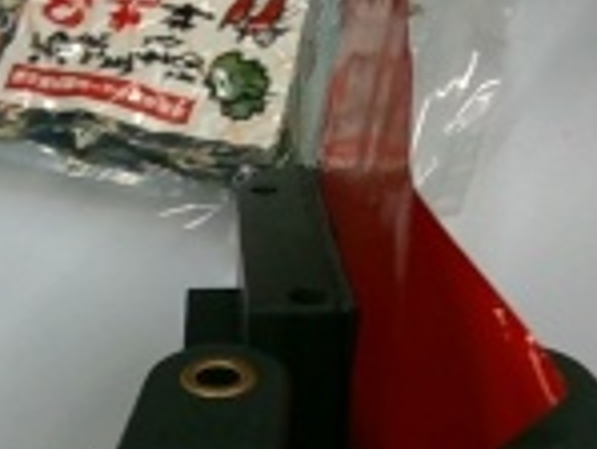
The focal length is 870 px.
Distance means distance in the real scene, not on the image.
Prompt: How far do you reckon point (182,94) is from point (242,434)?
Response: 288 mm.

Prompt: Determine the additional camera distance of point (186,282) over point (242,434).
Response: 248 mm.

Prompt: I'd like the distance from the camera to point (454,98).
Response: 371 mm.

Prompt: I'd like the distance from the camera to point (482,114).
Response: 369 mm.

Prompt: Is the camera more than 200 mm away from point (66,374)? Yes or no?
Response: Yes.

